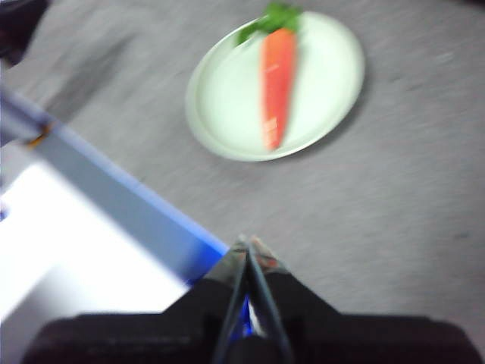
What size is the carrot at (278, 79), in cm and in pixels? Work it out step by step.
Real span ~ 13.9 cm
Edges: (278, 29), (278, 145)
Span in pixels = 145 - 29 = 116 px
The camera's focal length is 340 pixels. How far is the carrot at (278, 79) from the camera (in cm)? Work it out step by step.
Distance from the camera = focal length * real span / span in pixels = 340 * 13.9 / 116 = 40.7 cm
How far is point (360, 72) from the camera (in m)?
0.398
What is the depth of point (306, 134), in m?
0.378
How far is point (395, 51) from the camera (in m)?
0.395
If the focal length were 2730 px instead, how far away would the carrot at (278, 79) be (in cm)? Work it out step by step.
Distance from the camera = focal length * real span / span in pixels = 2730 * 13.9 / 116 = 327.1 cm
